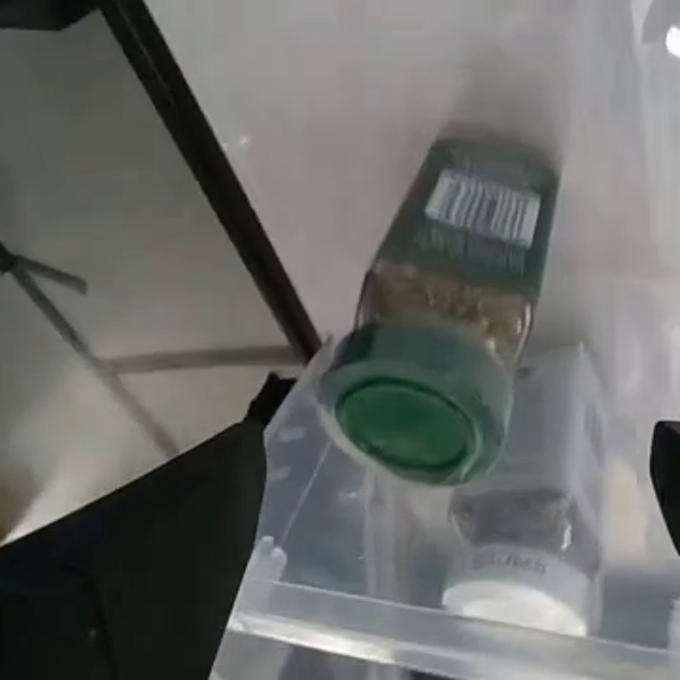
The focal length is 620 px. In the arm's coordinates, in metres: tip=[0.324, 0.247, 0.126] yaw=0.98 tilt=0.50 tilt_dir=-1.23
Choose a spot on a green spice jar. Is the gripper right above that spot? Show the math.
Green spice jar: pixel (418, 378)
Spot straight below the gripper: (544, 195)
Gap right in the image ~ -0.016 m
Gap up in the image ~ -0.011 m
Image right, in the arm's axes = (cos(yaw), sin(yaw)) = (cos(0.98), sin(0.98)) = (0.557, 0.830)
Image up, in the arm's axes = (-sin(yaw), cos(yaw)) = (-0.830, 0.557)
Move = gap right * image right + gap up * image up = -0.016 * (0.557, 0.830) + (-0.011) * (-0.830, 0.557) = (0.000, -0.019) m
Target = tip + move = (0.324, 0.247) + (0.000, -0.019) = (0.324, 0.228) m
Distance to move = sqrt(0.000**2 + (-0.019)**2) = 0.019 m
Lined up (within 0.02 m)? 0.019 < 0.02, so yes
